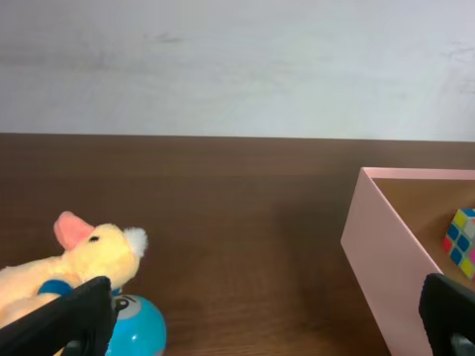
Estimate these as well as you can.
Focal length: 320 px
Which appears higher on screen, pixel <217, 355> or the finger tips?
The finger tips.
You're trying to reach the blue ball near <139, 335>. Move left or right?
Left.
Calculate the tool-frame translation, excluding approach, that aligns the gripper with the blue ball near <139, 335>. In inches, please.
3.4 in left; 4.4 in down.
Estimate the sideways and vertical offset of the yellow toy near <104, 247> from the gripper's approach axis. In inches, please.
4.9 in left; 3.1 in down.
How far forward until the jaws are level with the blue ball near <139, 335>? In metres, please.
0.071 m.
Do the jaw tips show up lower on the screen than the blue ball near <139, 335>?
No.
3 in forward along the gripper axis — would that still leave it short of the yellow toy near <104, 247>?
Yes.
